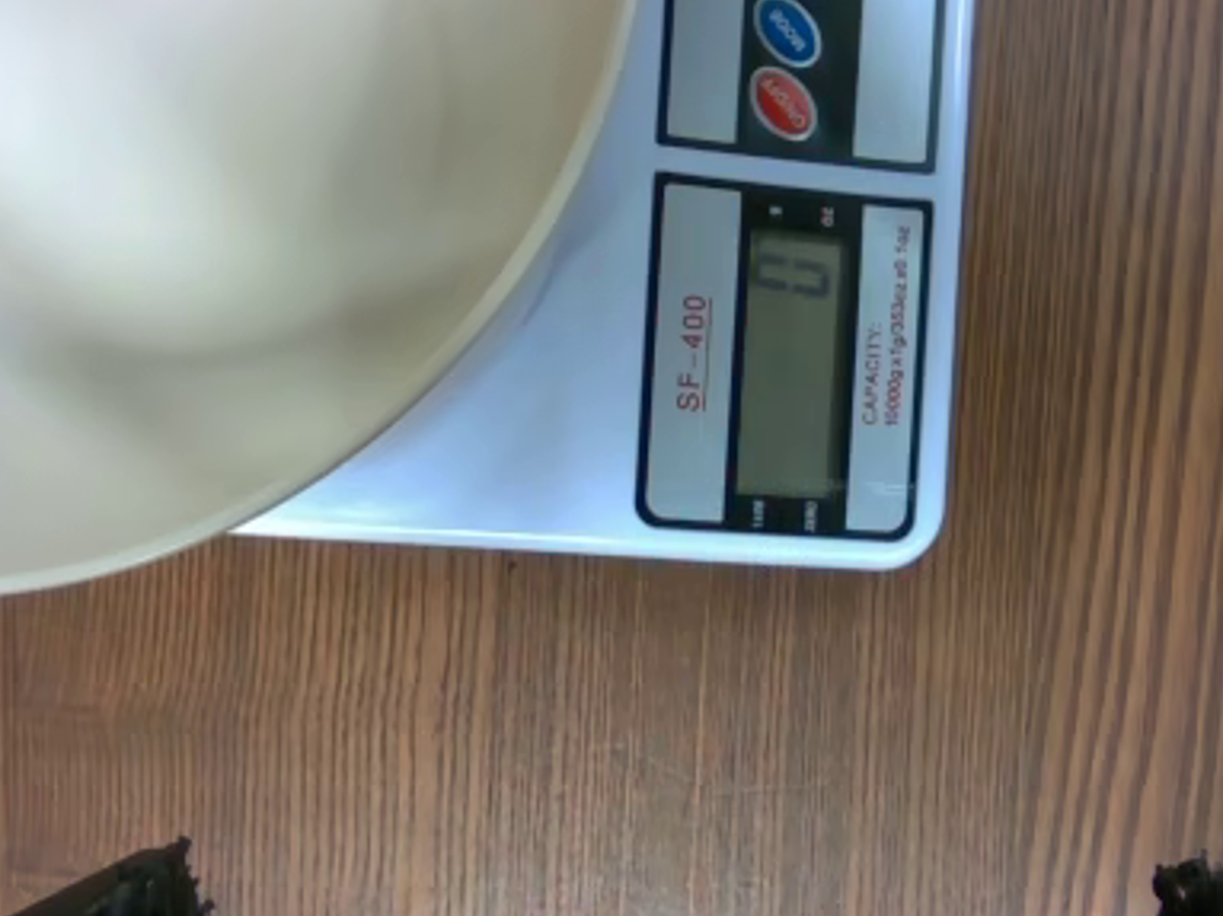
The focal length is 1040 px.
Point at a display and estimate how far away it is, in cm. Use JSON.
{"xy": [787, 451], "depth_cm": 20.3}
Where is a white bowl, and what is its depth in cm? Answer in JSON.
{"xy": [119, 212], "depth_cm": 17.9}
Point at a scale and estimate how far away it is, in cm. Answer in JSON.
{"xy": [694, 403], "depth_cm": 20.1}
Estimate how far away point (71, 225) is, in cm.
17.7
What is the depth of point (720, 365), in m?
0.201
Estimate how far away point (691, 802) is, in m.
0.224
